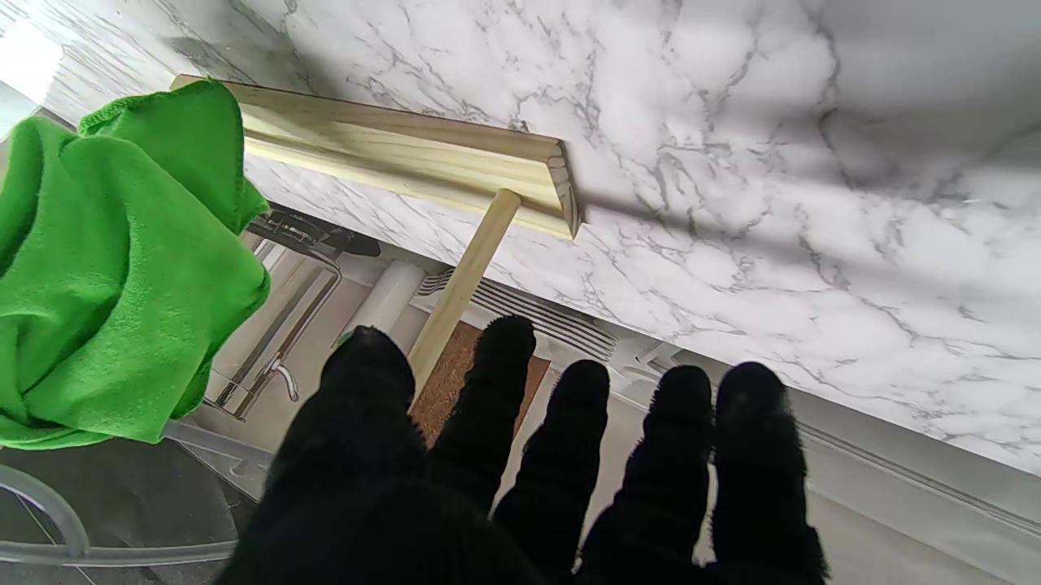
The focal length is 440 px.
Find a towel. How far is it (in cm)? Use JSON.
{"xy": [115, 260], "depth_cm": 22.0}
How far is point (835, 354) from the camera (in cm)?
30.1
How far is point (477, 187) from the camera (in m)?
0.268
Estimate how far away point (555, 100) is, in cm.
19.1
